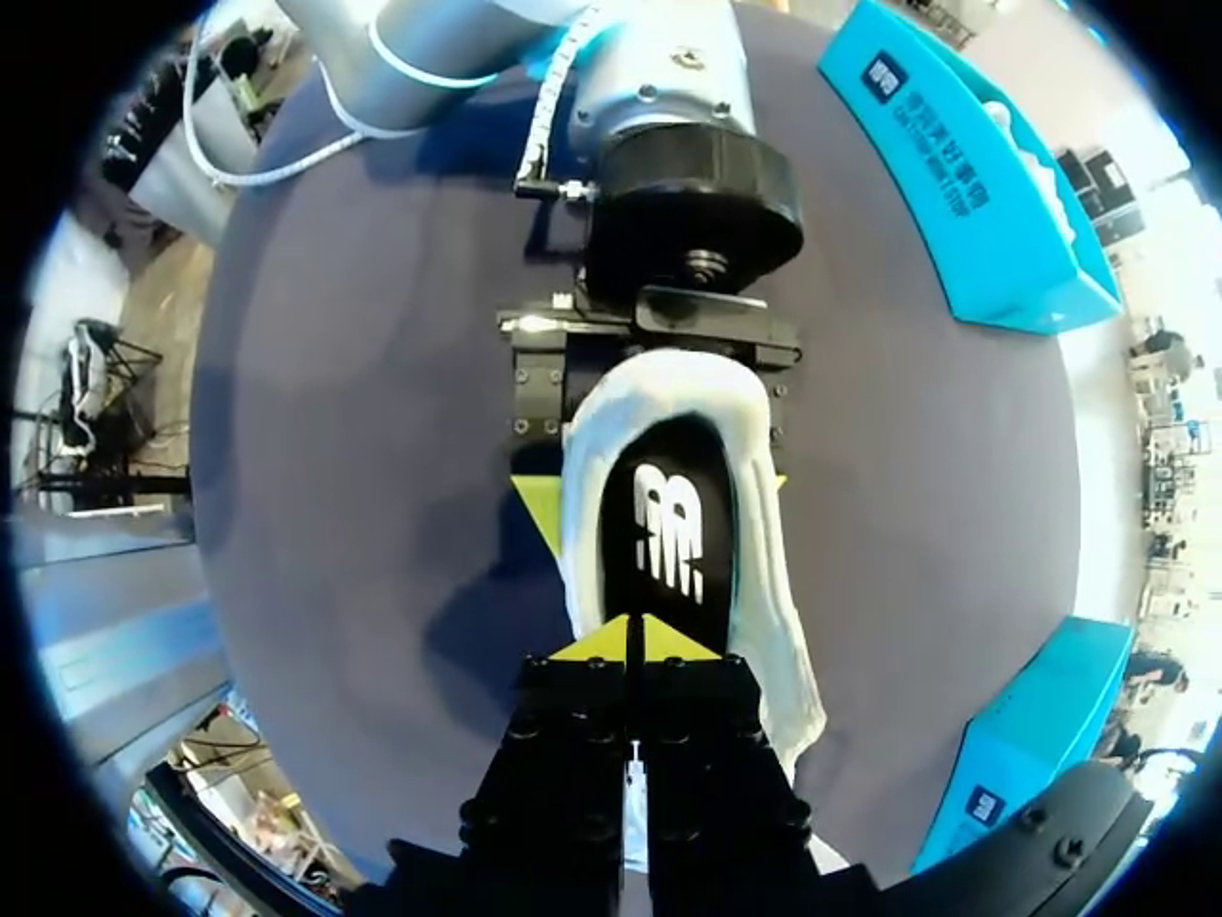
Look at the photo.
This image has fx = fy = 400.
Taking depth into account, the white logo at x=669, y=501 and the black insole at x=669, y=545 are 0.019 metres apart.
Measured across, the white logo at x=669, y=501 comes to 0.023 metres.
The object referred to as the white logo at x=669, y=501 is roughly 0.047 metres long.
